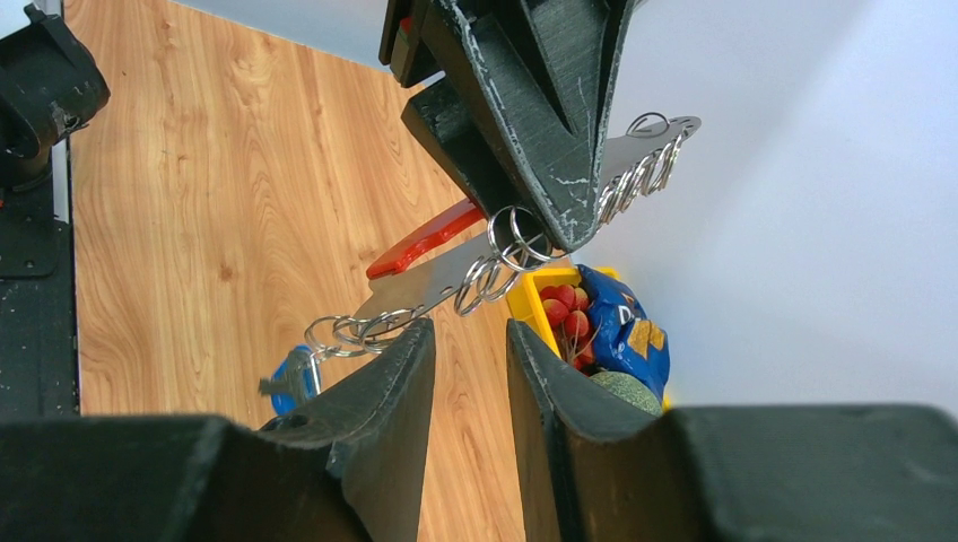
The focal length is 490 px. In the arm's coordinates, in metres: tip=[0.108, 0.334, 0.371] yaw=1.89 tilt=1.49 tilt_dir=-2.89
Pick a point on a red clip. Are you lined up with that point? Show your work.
Red clip: at (447, 225)
Where the gripper would land if lowered straight down: (178, 483)
Gap right in the image ≈ 0.015 m
Gap up in the image ≈ 0.064 m
Image right, in the arm's axes = (cos(yaw), sin(yaw)) = (cos(1.89), sin(1.89)) = (-0.314, 0.949)
Image up, in the arm's axes = (-sin(yaw), cos(yaw)) = (-0.949, -0.314)
Move = gap right × image right + gap up × image up = 0.015 × (-0.314, 0.949) + 0.064 × (-0.949, -0.314) = (-0.065, -0.006) m
Goal = tip + move = (0.108, 0.334) + (-0.065, -0.006) = (0.043, 0.328) m
Length of the move = √((-0.065)² + (-0.006)²) = 0.065 m
Lined up (within 0.02 m)? 0.065 ≥ 0.02, so no
